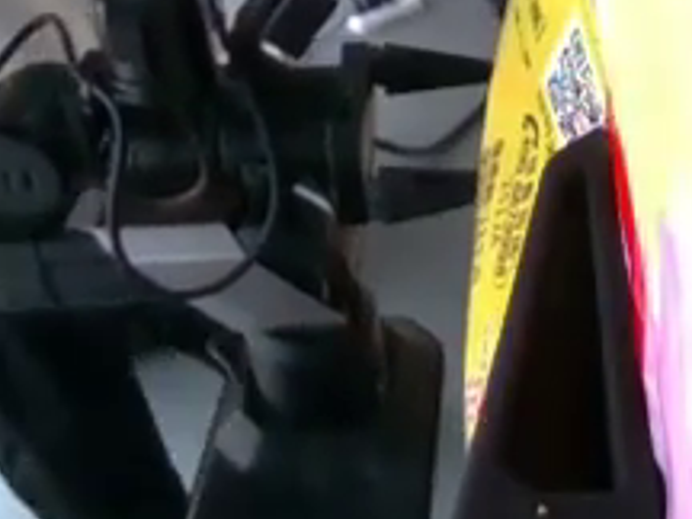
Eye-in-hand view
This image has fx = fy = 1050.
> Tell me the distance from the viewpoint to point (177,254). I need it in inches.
24.5 inches
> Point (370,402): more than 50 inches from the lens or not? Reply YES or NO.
NO
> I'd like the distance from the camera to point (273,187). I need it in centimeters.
59.8 centimeters
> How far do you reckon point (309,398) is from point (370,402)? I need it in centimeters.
4.1 centimeters
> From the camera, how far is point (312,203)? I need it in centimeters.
60.7 centimeters
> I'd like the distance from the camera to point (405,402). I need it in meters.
0.717 meters
